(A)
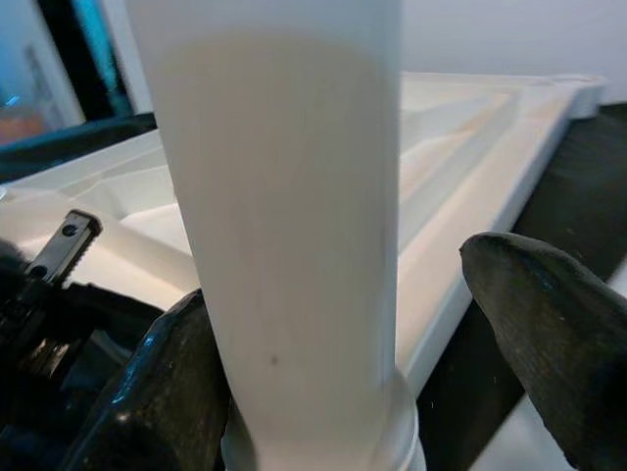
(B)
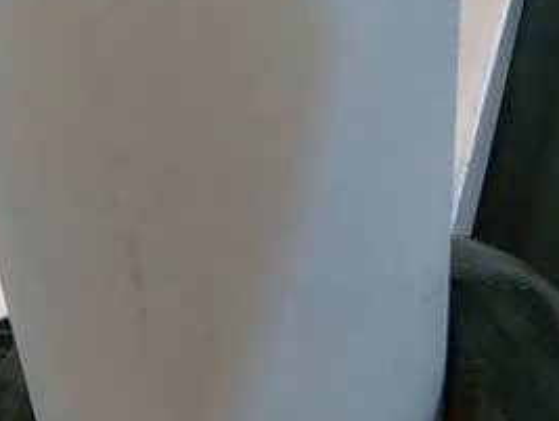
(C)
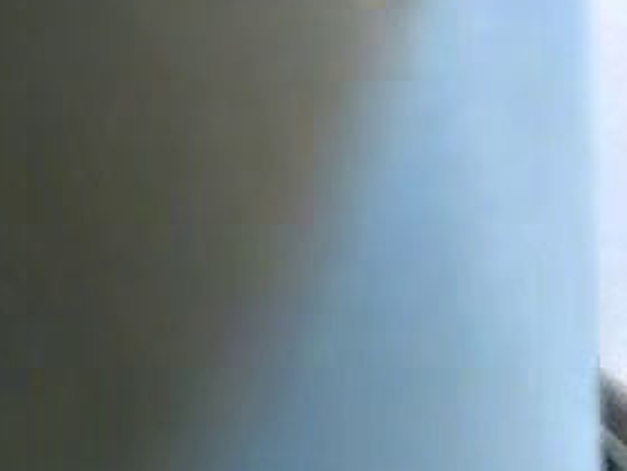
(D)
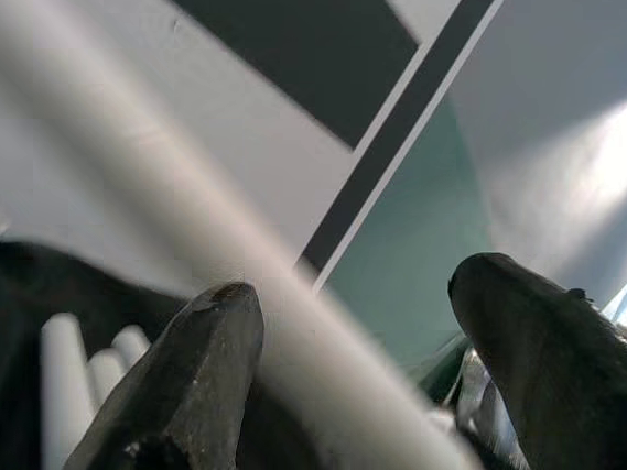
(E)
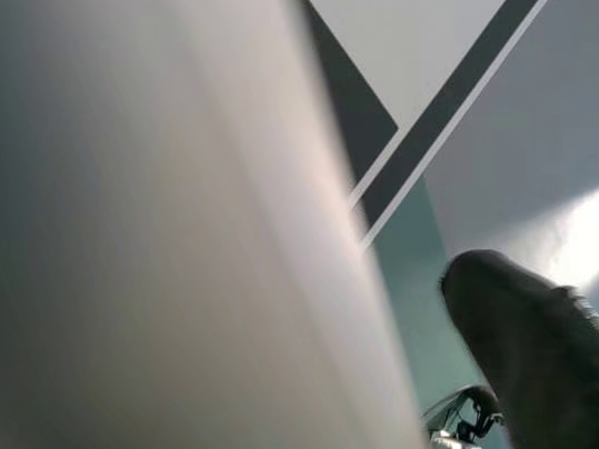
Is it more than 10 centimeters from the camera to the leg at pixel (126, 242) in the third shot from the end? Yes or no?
no
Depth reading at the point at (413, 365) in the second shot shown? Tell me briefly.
Looks like 6.8 centimeters.
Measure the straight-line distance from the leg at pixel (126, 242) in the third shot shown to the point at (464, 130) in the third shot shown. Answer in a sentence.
I get 2.7 centimeters.
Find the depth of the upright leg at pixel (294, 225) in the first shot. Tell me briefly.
Maybe 5.7 centimeters.
